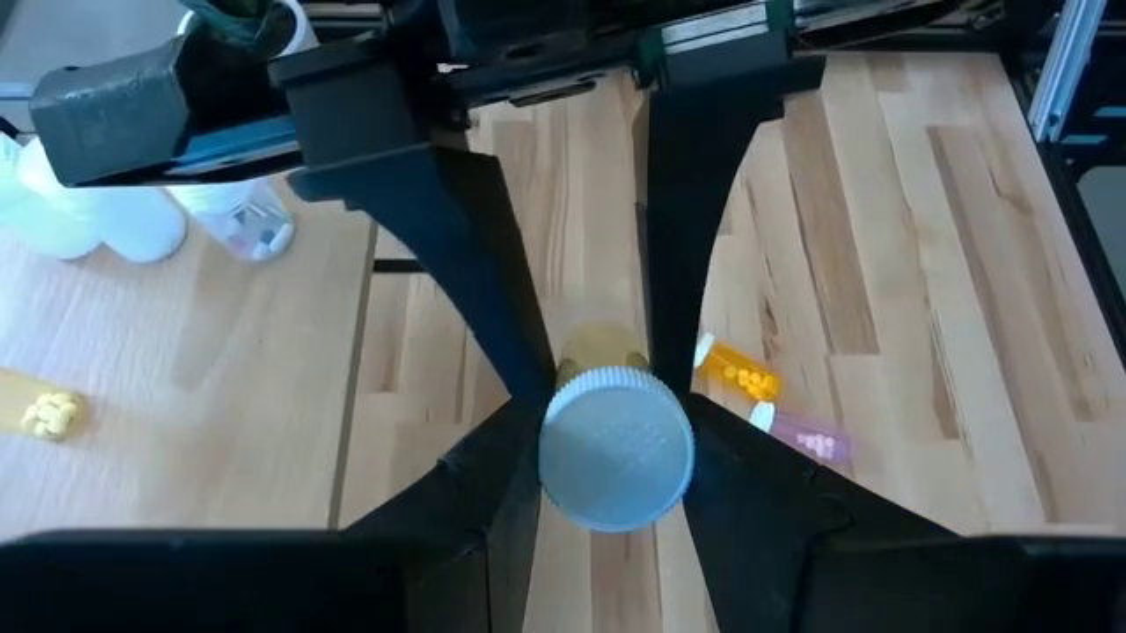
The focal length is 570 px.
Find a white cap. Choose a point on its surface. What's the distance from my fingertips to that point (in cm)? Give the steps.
Where the fingertips would meet: pixel (619, 421), depth ≈ 11.0 cm
White cap: pixel (616, 436), depth ≈ 9.3 cm
Ahead = object depth − fingertip depth = 9.3 − 11.0 = -1.7 cm
Right of the fingertips ≈ -0.2 cm
Down from the fingertips ≈ 0.0 cm
Total distance = √(ahead² + right² + down²) = √((-1.7)² + (-0.2)² + 0.0²) = 1.7 cm
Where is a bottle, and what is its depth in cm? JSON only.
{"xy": [240, 211], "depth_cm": 25.2}
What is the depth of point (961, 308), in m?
0.438
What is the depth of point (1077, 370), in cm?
42.0
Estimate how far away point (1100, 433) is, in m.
0.403
